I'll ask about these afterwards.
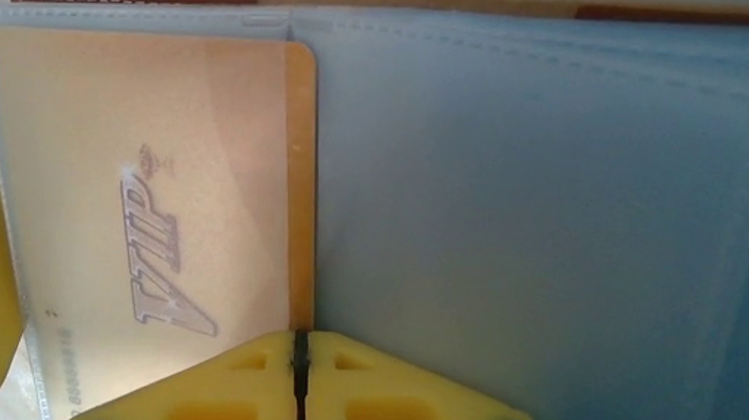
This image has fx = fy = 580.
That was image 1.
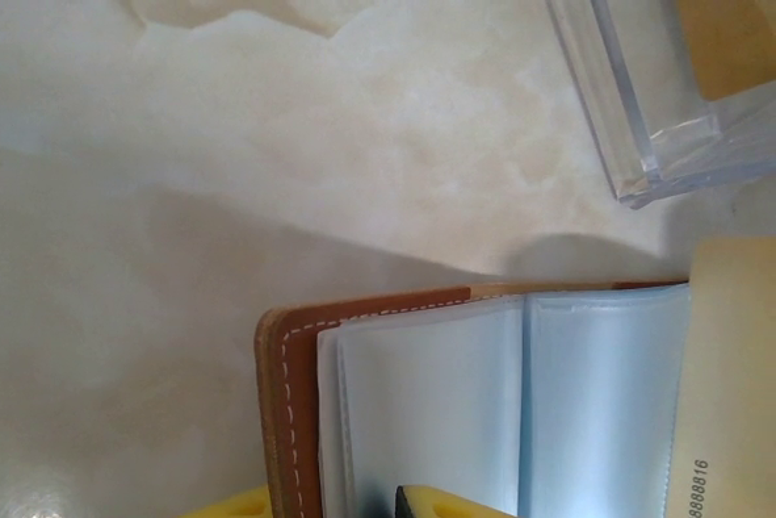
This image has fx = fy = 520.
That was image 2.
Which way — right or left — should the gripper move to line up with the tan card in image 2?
Right.
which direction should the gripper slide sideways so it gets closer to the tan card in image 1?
Left.
